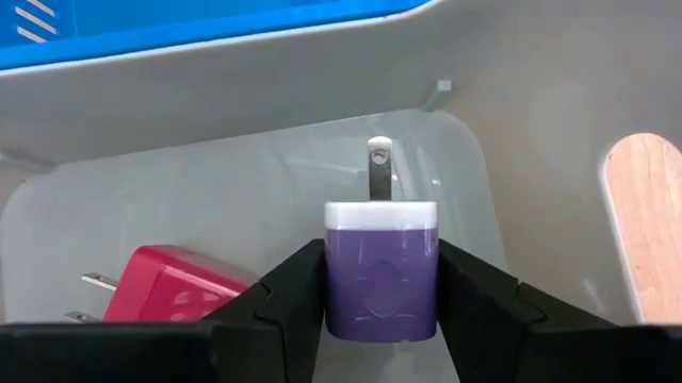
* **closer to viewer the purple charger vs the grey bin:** The purple charger
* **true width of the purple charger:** 2.7 centimetres
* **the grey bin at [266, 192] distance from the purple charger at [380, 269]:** 5.7 centimetres
